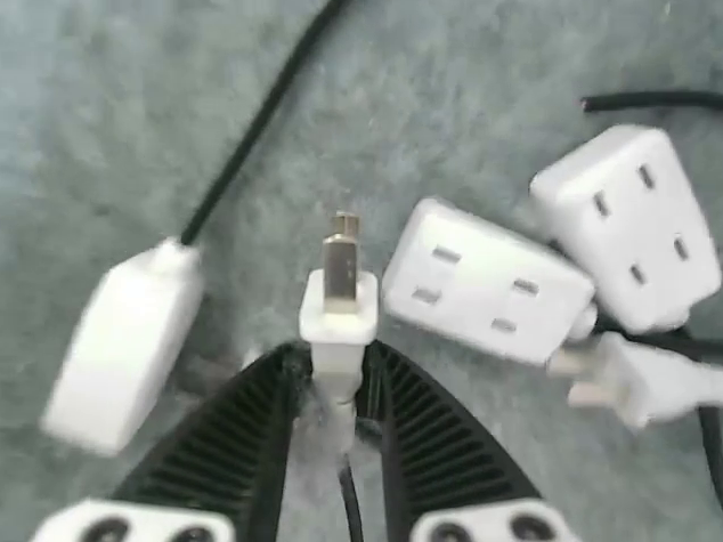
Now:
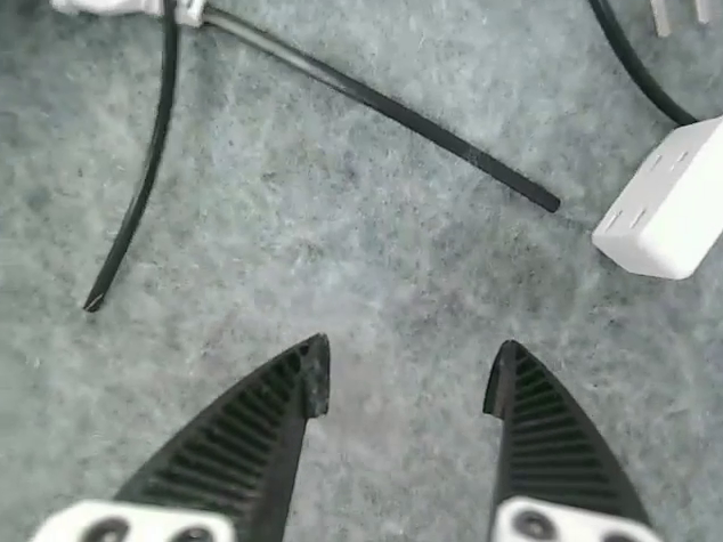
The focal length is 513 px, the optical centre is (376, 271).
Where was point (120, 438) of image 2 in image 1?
out of view
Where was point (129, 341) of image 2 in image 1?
out of view
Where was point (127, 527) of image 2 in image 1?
on the gripper
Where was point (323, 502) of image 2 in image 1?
out of view
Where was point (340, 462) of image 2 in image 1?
out of view
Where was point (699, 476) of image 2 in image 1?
out of view
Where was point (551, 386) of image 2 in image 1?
on the gripper
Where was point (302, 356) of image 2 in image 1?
on the gripper
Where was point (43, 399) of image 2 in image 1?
out of view
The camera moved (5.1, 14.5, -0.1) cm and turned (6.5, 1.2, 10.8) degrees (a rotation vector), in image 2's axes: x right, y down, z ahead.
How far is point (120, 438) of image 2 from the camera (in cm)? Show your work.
Match in image 1: out of view, so can't triangulate
Estimated depth: about 17.5 cm
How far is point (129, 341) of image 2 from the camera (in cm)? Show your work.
Match in image 1: out of view, so can't triangulate
Estimated depth: about 17.0 cm
